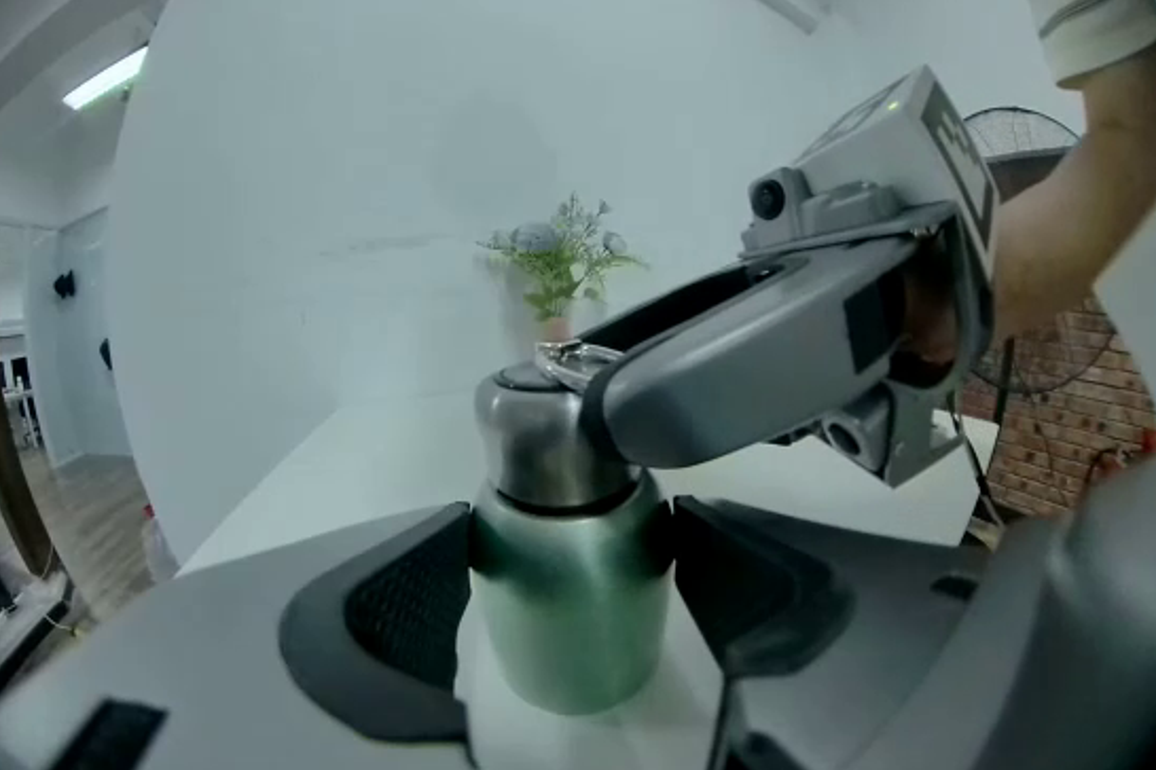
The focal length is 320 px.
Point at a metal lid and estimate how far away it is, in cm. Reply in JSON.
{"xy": [545, 462], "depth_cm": 9.2}
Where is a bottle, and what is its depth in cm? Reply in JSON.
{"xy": [568, 553], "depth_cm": 9.0}
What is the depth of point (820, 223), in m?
0.095
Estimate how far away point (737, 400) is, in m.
0.060
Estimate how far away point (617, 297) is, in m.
0.649
